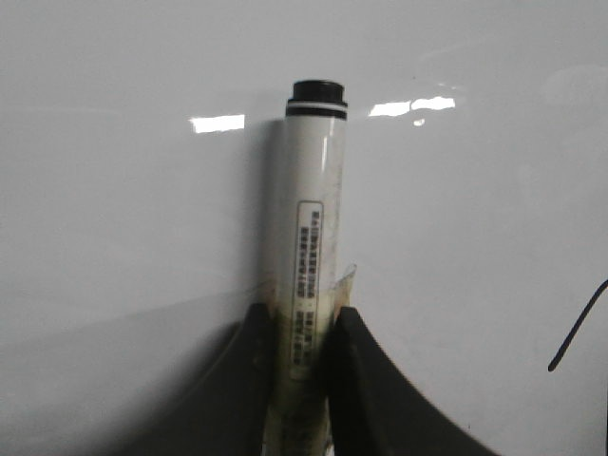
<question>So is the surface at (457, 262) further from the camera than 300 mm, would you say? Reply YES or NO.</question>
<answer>NO.</answer>
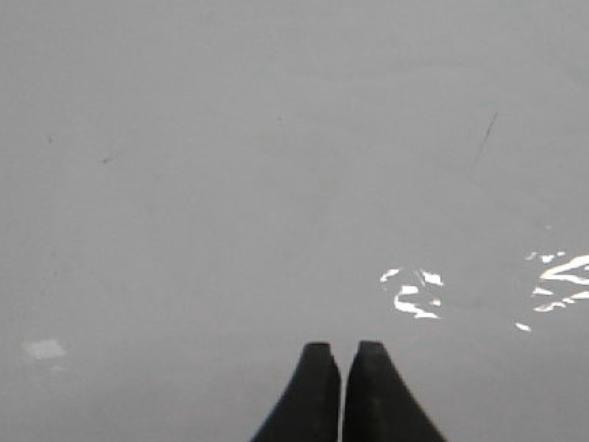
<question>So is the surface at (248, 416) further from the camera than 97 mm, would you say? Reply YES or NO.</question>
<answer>YES.</answer>
